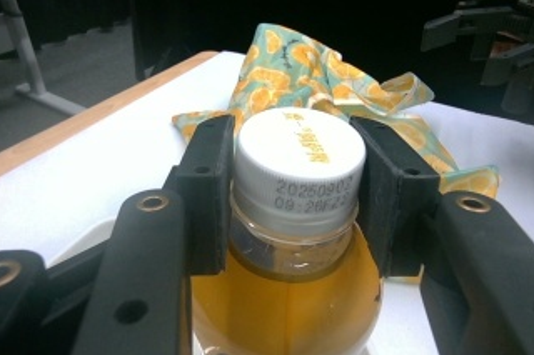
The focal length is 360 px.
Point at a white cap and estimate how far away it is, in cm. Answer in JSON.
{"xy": [299, 147], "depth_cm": 9.1}
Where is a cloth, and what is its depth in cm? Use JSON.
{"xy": [297, 74], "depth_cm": 36.3}
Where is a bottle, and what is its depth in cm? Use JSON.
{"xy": [289, 302], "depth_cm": 9.4}
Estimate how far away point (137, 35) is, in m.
1.437
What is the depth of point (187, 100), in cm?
49.1
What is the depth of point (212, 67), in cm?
58.9
